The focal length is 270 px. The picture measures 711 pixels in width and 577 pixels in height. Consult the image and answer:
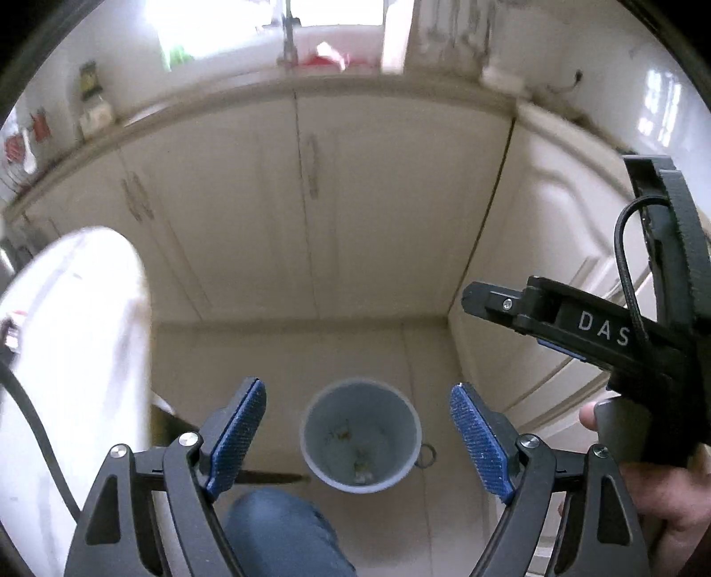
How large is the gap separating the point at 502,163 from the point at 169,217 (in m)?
0.768

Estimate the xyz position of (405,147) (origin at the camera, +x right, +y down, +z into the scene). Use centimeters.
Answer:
(9.8, -31.3, 47.9)

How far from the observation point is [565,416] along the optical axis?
0.406m

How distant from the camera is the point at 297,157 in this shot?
1.593 feet

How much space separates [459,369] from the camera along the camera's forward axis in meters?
0.929

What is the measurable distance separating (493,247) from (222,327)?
0.904m

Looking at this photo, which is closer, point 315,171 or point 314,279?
point 315,171

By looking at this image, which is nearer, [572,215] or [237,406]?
[237,406]

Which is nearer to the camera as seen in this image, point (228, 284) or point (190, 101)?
point (190, 101)

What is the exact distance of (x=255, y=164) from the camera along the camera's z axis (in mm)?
488

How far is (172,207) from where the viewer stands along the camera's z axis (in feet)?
1.744

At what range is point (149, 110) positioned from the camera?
337 millimetres

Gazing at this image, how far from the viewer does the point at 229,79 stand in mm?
337

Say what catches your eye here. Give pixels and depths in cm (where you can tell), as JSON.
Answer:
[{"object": "window", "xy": [199, 26]}, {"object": "counter", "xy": [311, 89], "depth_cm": 37.9}, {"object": "tiled floor", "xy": [276, 354], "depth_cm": 95.2}, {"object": "tap", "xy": [289, 40]}, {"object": "cream cabinets", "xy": [248, 208], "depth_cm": 56.9}]

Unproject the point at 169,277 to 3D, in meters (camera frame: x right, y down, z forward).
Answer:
(-0.541, -0.097, 0.712)

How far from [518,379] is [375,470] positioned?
0.423m

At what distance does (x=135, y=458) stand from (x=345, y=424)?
0.679m

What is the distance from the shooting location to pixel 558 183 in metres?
0.395
